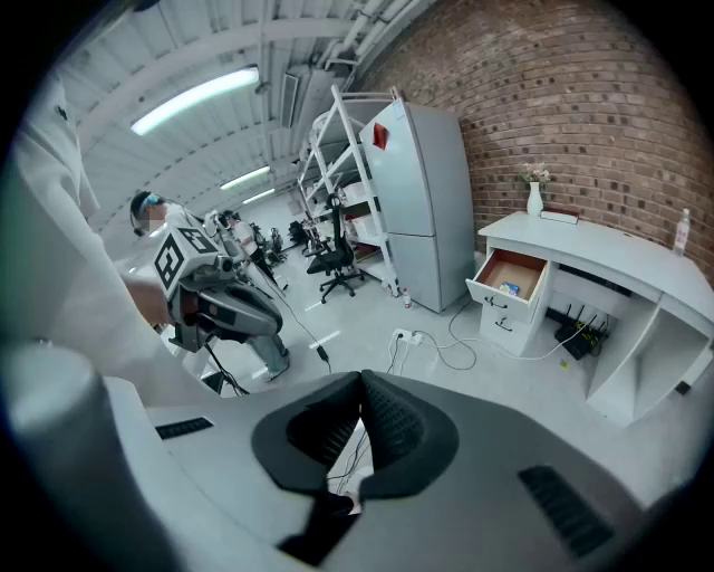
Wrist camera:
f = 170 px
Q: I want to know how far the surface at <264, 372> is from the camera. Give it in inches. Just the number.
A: 56.3
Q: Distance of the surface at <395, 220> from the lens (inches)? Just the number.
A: 53.7
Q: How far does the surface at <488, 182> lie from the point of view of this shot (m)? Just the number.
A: 1.055
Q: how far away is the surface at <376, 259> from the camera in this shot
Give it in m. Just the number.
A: 2.449
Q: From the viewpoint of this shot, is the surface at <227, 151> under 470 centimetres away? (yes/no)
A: yes
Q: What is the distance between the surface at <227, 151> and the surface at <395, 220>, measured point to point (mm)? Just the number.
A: 4016
